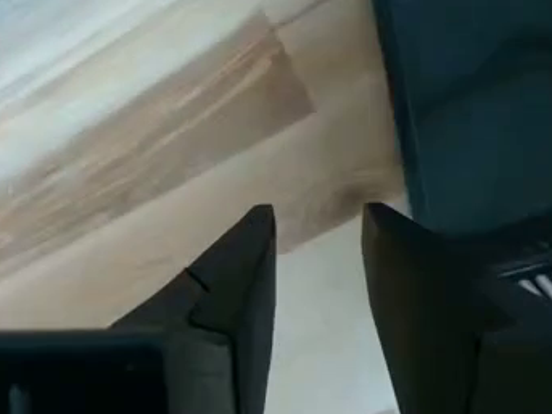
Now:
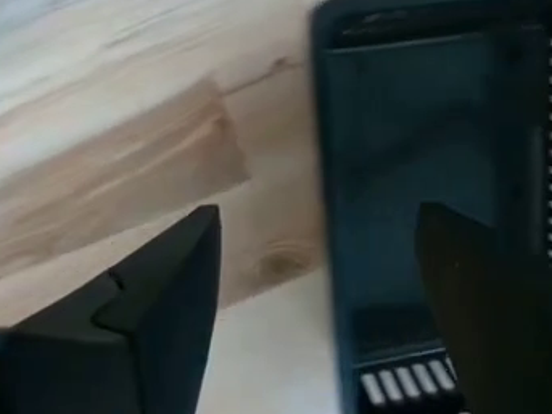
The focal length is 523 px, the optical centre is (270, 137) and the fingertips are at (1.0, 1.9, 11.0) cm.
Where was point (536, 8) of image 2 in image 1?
out of view
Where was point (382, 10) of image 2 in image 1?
out of view
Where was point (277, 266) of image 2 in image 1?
[353, 197]
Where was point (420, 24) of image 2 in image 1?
out of view
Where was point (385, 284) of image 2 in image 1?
[469, 206]
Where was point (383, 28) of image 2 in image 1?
out of view
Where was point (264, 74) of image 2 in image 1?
[316, 2]
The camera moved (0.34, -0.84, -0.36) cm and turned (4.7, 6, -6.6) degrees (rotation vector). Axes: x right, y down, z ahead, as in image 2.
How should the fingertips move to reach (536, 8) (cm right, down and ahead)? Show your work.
Match in image 1: out of view, so can't triangulate
Estimated depth: about 16.6 cm
Right of the camera = (x - centre x) * depth / focal length = (536 - 270) * 16.6 / 523 = 8.4 cm
Down from the camera = (y - centre y) * depth / focal length = (8 - 137) * 16.6 / 523 = -4.1 cm
Offset = (right, down, depth) - fingertips = (8.4, -4.1, 16.6) - (1.0, 1.9, 11.0) = (7.4, -6.0, 5.6) cm
Between the fingers? no
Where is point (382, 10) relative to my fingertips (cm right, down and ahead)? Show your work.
Match in image 1: out of view, so can't triangulate
Estimated depth: about 13.7 cm
Right of the camera = (x - centre x) * depth / focal length = (382 - 270) * 13.7 / 523 = 2.9 cm
Down from the camera = (y - centre y) * depth / focal length = (10 - 137) * 13.7 / 523 = -3.3 cm
Offset = (right, down, depth) - fingertips = (2.9, -3.3, 13.7) - (1.0, 1.9, 11.0) = (1.9, -5.2, 2.7) cm
Between the fingers? no
